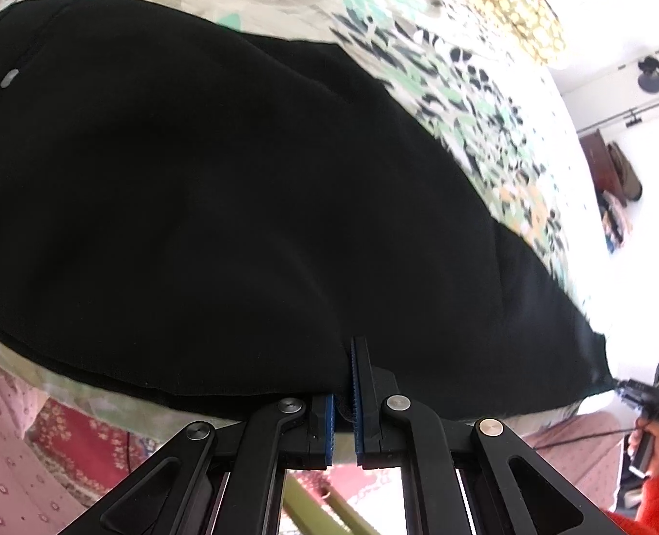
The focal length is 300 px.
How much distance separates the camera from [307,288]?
134 millimetres

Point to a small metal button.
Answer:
(9,77)

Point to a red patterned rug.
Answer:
[82,437]

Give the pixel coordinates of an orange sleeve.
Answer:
(653, 519)

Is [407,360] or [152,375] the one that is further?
[407,360]

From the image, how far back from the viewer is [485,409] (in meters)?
0.20

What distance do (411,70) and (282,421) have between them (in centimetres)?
37.2

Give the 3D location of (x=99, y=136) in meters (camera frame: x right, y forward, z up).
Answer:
(-0.113, 0.102, 0.063)

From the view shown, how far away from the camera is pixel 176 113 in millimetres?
120

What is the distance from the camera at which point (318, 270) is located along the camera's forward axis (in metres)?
0.15

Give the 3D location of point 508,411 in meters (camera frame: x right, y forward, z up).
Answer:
(0.166, 0.218, -0.134)

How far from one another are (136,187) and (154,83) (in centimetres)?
5.9

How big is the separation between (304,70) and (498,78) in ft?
1.72

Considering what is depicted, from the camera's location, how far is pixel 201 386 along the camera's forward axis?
98 millimetres

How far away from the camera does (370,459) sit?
63mm

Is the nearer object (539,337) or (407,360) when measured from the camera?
(407,360)

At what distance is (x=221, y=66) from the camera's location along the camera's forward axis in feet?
0.44

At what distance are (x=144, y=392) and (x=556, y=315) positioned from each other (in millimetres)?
407

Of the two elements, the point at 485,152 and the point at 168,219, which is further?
the point at 485,152

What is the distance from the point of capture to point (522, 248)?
27.2 cm
